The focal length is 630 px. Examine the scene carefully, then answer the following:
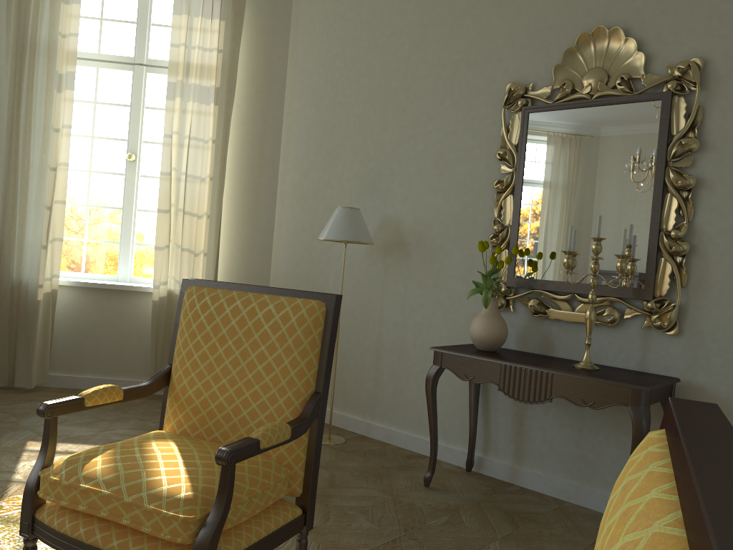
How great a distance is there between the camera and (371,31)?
179 inches

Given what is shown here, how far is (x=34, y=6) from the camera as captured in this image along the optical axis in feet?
15.8

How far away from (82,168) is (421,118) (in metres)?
2.99

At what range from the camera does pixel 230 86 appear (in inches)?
195

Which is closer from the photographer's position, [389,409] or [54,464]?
[54,464]

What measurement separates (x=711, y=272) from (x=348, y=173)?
250 centimetres

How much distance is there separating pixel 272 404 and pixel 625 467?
162 centimetres

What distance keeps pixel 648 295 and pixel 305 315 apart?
76.3 inches

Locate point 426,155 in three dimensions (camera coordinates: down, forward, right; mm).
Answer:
(-787, 4190, 394)

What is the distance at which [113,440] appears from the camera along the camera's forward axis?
3.84 metres

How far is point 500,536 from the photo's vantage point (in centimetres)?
292

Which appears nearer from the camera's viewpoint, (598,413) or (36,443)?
(598,413)

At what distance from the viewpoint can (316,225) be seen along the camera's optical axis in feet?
15.9

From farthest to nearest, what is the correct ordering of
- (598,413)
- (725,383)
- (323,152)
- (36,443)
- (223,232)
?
(223,232)
(323,152)
(36,443)
(598,413)
(725,383)

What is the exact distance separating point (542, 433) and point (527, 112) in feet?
6.02

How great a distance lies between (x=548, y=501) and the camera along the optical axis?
11.2 feet

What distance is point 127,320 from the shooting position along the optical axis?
5.11 m

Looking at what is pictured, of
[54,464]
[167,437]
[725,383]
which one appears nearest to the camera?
[54,464]

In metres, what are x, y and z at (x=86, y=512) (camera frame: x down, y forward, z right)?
(0.66, 1.76, -0.77)

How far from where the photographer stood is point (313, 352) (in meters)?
2.09

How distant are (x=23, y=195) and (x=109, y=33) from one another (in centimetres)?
156

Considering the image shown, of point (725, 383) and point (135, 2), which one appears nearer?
point (725, 383)

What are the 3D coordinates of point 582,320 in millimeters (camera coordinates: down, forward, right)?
(244, 3411, 1160)
